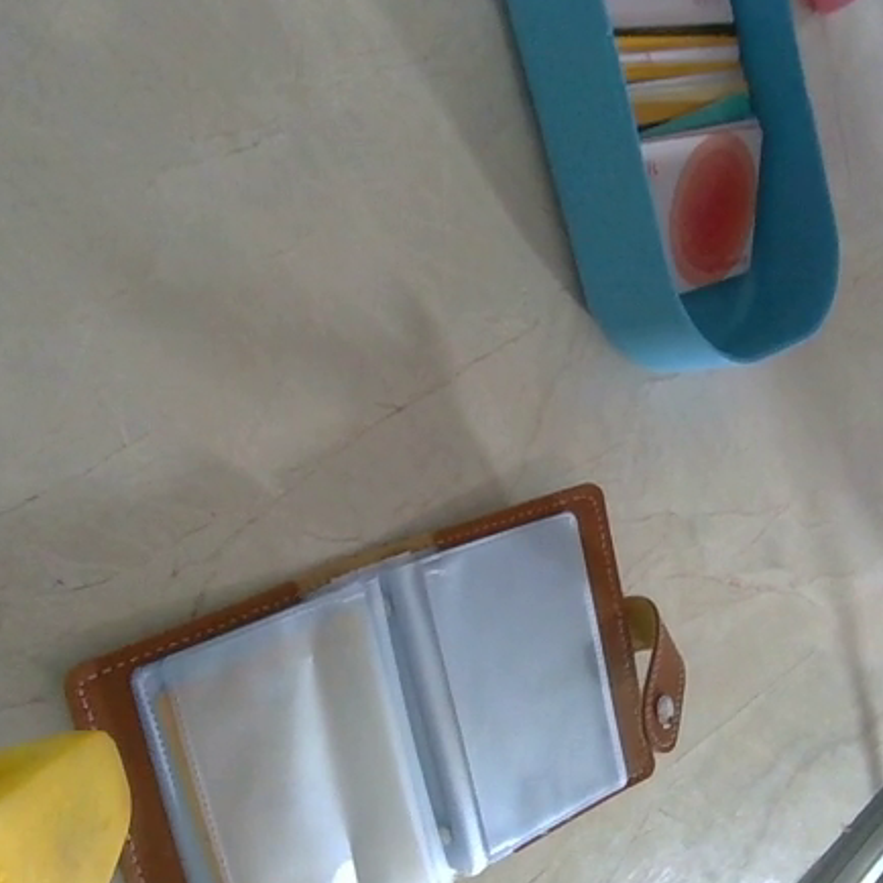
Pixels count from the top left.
The gripper lines up with the blue tray near x=743, y=318 by moving to the right.
As seen in the photo, from the gripper the card holder near x=340, y=743 is off to the left.
The card holder near x=340, y=743, when compared with the brown stitched cover near x=102, y=702 in the photo, sits on the right.
In this shot, the vertical image direction of the blue tray near x=743, y=318 with respect to the card holder near x=340, y=743 is up.
the depth move for the blue tray near x=743, y=318 to reach the card holder near x=340, y=743, relative to the camera, is closer
In terms of distance from the viewer, the blue tray near x=743, y=318 is, compared with the brown stitched cover near x=102, y=702, farther.
